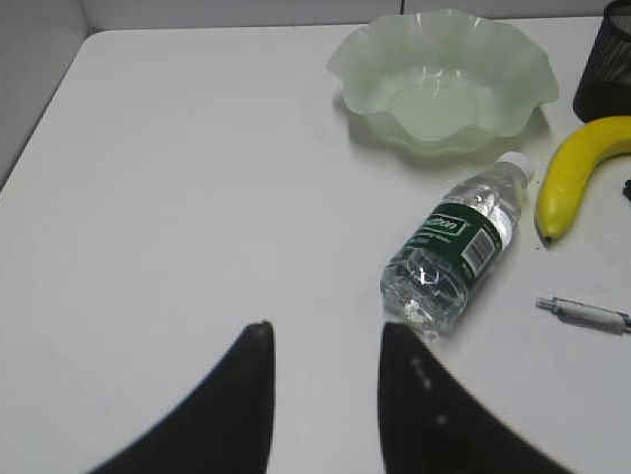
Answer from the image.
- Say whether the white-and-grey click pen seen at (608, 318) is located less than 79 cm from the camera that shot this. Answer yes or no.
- Yes
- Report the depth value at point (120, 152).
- ~53.8 cm
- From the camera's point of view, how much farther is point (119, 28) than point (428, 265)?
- ~31.6 cm
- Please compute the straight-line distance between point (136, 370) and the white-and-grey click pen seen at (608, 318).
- ~33.1 cm
